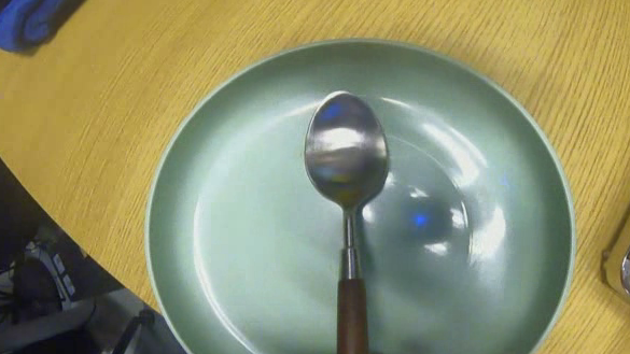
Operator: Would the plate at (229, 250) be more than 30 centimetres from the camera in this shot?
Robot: no
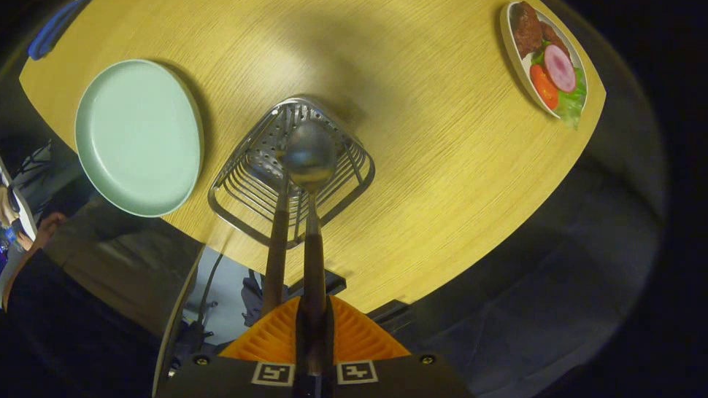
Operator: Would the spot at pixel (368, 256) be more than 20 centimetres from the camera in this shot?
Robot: yes
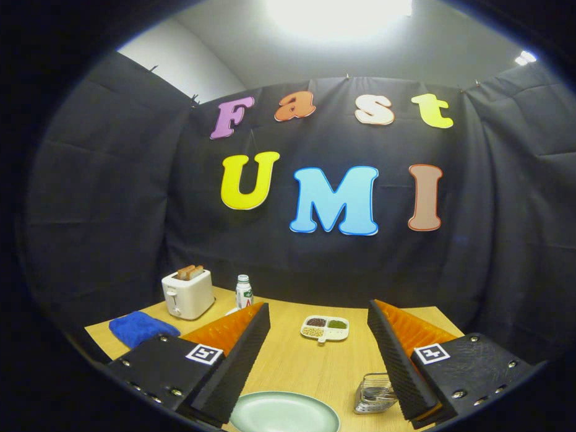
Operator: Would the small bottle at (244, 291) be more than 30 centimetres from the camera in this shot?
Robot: yes
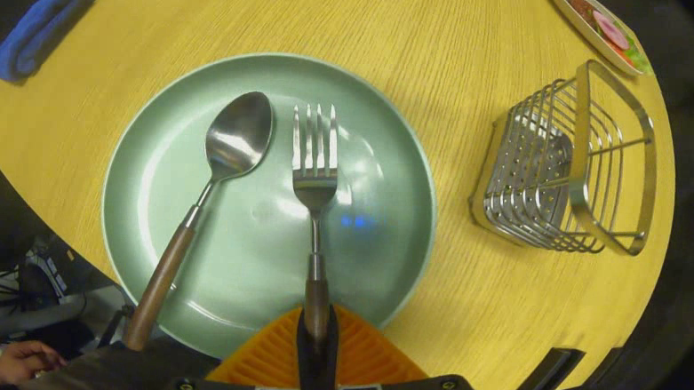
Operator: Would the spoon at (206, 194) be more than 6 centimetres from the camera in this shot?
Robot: yes
